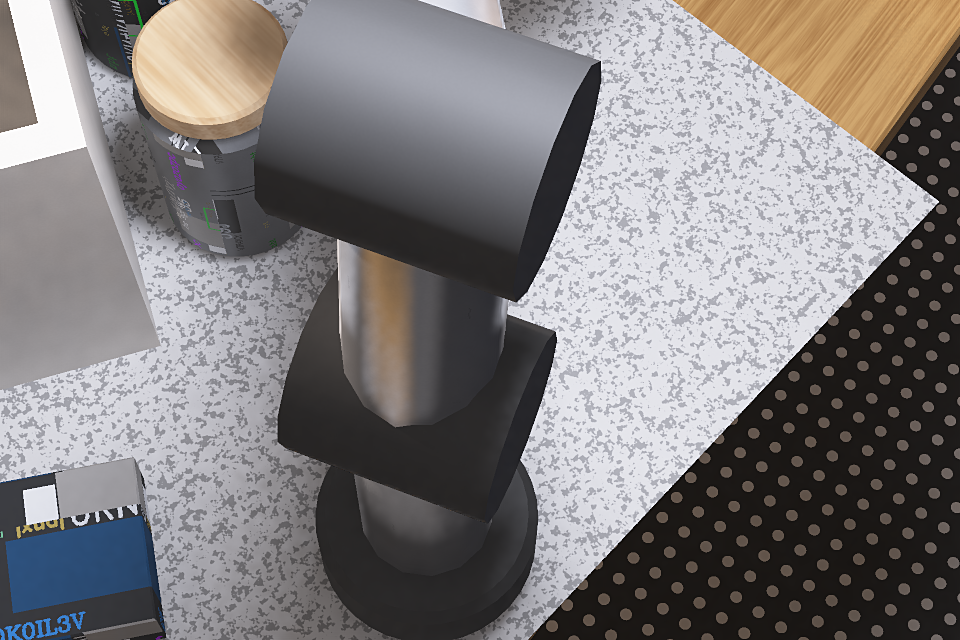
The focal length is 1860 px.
* **sensor-to-jar @ column 210, row 117 distance:** 0.71 meters
* **the point at column 24, row 594 distance to camera:** 0.72 meters
* **estimated 3D distance, the point at column 517, row 254 to the jar @ column 210, row 117:** 0.27 meters
